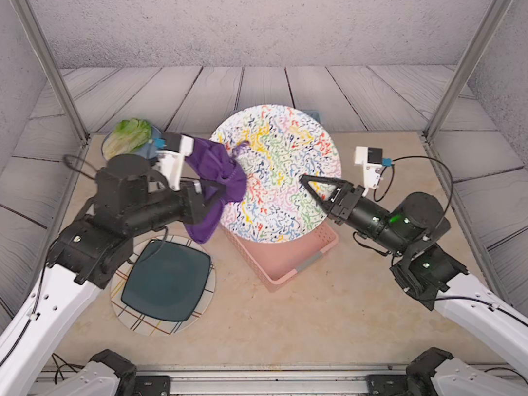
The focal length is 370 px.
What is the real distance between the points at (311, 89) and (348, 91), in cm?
11.8
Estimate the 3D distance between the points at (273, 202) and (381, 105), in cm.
71.4
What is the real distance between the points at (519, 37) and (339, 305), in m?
0.770
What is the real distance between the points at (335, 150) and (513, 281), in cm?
65.2
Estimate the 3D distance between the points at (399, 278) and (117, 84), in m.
0.929
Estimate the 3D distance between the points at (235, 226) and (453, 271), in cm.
34.5
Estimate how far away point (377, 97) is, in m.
1.166
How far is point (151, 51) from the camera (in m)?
1.044
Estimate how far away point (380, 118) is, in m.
1.234
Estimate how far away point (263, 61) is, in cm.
107.2
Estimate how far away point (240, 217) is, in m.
0.654
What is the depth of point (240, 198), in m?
0.650
